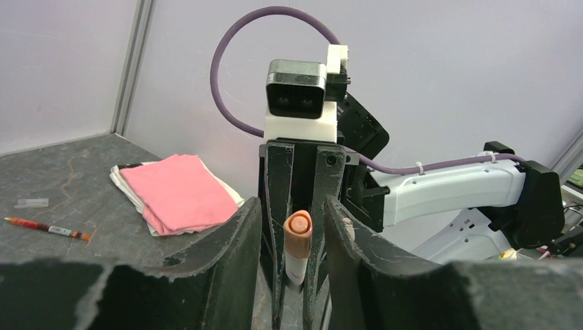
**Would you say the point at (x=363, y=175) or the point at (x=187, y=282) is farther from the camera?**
The point at (x=363, y=175)

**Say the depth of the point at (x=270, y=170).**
21.7 centimetres

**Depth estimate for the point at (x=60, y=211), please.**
52.3 centimetres

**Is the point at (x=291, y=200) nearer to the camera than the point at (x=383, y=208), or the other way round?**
The point at (x=291, y=200)

